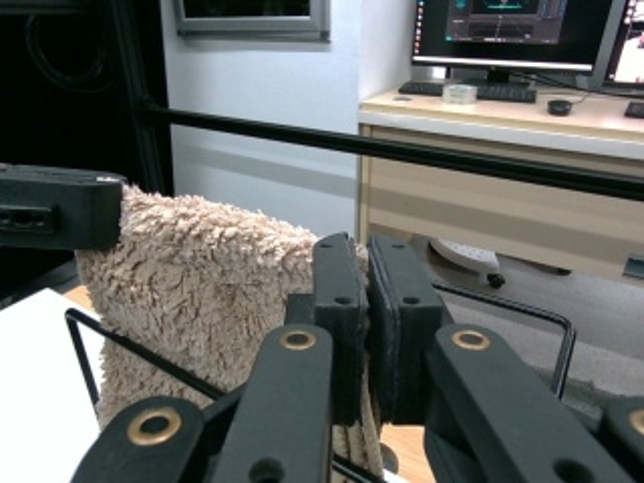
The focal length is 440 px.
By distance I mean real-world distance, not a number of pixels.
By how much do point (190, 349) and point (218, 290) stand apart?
0.028 meters

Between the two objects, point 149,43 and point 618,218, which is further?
point 149,43

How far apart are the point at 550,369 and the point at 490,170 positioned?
78.6cm

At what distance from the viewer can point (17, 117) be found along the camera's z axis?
1304mm

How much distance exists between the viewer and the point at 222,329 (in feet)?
0.521

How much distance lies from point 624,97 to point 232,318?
165.1 cm

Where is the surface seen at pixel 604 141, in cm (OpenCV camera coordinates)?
(69.1, -24.4, 106.3)

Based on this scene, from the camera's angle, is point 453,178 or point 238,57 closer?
point 453,178

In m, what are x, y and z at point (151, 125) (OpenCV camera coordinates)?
(-0.591, -0.403, 1.515)

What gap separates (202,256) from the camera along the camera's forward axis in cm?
15.3

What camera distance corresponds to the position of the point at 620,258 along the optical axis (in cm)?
119.6

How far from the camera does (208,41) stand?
60.78 inches

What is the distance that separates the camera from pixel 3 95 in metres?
1.261

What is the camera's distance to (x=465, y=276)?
1829mm

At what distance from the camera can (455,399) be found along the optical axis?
61 mm

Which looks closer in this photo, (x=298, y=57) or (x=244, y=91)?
(x=298, y=57)

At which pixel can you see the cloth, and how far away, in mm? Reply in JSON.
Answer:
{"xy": [198, 292], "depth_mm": 158}

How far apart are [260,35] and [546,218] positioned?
3.477 ft
